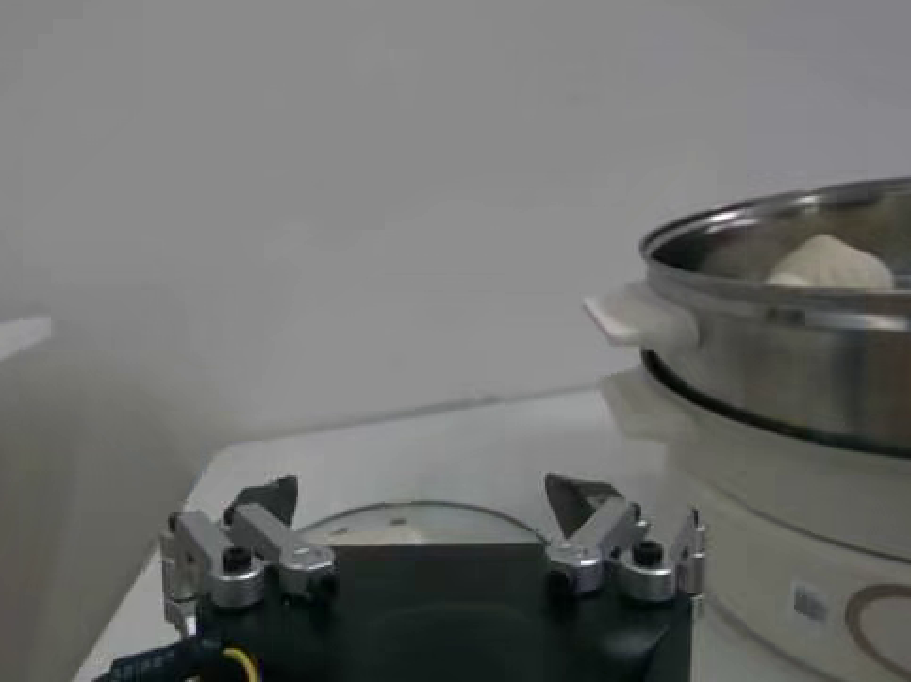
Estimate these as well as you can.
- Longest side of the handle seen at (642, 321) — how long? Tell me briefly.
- It's 6.6 centimetres long.
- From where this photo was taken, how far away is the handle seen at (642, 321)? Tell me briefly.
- Looks like 34.6 centimetres.
